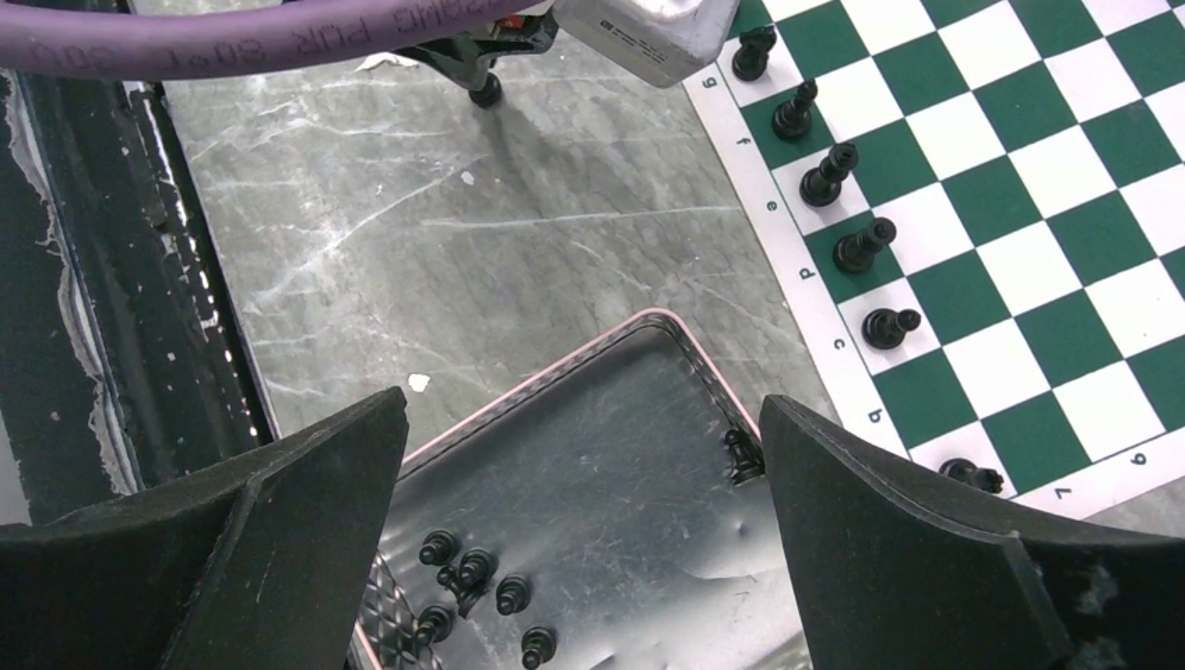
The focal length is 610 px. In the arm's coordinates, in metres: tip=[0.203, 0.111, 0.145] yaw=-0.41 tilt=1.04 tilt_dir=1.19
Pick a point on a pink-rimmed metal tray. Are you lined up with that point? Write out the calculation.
Pink-rimmed metal tray: at (559, 384)
Spot straight below the gripper: (608, 421)
Error right in the picture ≈ -0.022 m
Error up in the picture ≈ 0.016 m
Picture right, in the arm's axes = (cos(yaw), sin(yaw)) = (cos(-0.41), sin(-0.41)) = (0.917, -0.399)
Picture up, in the arm's axes = (-sin(yaw), cos(yaw)) = (0.399, 0.917)
Move = error right × picture right + error up × picture up = -0.022 × (0.917, -0.399) + 0.016 × (0.399, 0.917) = (-0.014, 0.023) m
Goal = tip + move = (0.203, 0.111) + (-0.014, 0.023) = (0.189, 0.134) m
Length of the move = √((-0.014)² + 0.023²) = 0.027 m
Lined up (within 0.02 m)? 0.027 ≥ 0.02, so no
